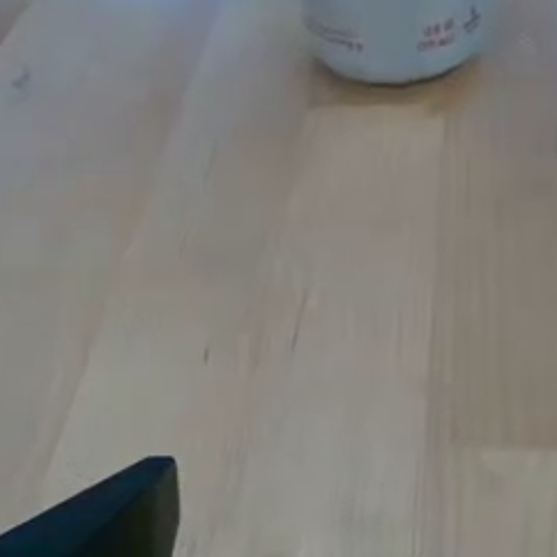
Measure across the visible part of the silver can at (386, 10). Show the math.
Physical size: about 6.3 cm
Opposite edges: (304, 10), (489, 10)
Size in pixels = 489 - 304 = 185 px
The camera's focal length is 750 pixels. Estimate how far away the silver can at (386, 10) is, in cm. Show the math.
Depth = focal length * physical size / size in pixels = 750 * 6.3 / 185 = 25.5 cm
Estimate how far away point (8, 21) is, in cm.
32.0
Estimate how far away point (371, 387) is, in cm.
18.8
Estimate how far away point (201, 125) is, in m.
0.260
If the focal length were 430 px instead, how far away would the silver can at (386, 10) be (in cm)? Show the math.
Depth = focal length * physical size / size in pixels = 430 * 6.3 / 185 = 14.6 cm
